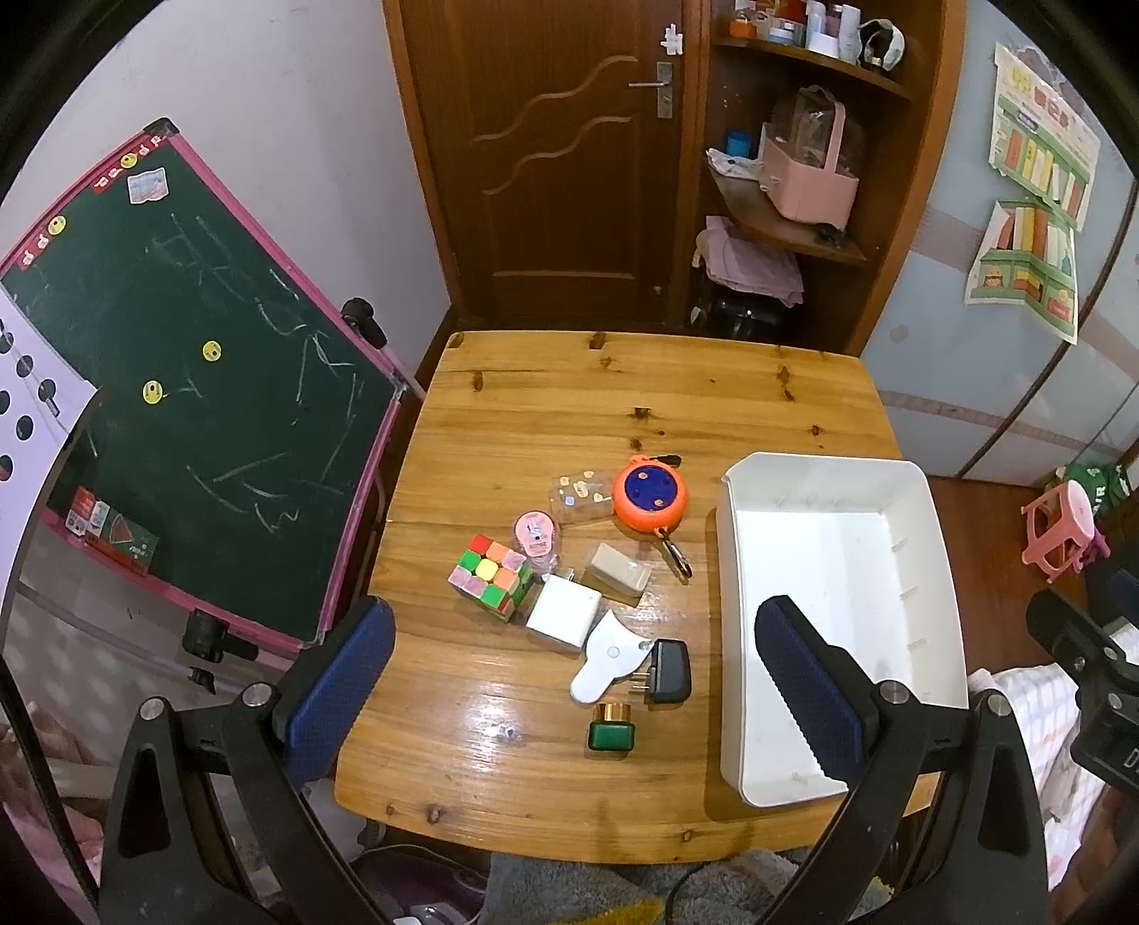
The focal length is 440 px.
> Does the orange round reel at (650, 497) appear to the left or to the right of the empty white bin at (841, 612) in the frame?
left
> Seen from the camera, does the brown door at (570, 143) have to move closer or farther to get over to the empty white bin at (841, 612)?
closer
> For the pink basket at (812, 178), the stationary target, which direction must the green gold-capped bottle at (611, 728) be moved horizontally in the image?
right
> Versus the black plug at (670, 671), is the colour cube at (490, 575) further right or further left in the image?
left
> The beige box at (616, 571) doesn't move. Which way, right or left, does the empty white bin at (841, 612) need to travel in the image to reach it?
left
